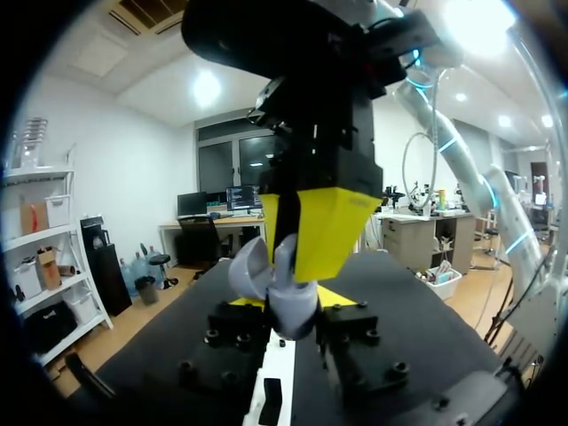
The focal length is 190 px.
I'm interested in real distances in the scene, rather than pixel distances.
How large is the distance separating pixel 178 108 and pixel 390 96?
3.470 meters

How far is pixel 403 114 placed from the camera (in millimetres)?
2435

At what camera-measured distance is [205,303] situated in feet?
1.321

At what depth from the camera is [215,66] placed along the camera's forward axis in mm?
1419

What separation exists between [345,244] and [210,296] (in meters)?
0.486

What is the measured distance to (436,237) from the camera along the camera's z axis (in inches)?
55.55

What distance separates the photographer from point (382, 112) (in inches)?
98.15

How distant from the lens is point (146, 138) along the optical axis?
194.2 cm

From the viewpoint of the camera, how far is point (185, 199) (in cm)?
259.8

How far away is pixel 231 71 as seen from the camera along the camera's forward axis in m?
1.602

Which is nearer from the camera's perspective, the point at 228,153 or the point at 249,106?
the point at 249,106

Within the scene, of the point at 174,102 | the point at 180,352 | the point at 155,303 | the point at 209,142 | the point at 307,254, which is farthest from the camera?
the point at 209,142

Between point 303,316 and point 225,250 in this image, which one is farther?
point 225,250

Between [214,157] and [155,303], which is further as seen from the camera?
[214,157]

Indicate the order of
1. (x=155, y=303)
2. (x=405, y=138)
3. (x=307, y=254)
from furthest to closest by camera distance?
(x=405, y=138)
(x=155, y=303)
(x=307, y=254)

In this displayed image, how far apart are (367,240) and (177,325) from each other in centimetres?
228.3

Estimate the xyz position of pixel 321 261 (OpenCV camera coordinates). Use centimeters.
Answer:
(1.1, 1.7, 6.9)

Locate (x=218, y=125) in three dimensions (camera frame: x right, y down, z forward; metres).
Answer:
(-1.353, -1.686, 2.965)

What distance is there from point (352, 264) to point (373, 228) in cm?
175.0

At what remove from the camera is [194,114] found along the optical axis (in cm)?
248.1

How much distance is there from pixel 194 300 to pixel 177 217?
9.039 ft

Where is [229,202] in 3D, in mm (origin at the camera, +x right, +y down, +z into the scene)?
(-894, -201, 2561)

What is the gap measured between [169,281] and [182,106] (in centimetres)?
251.7
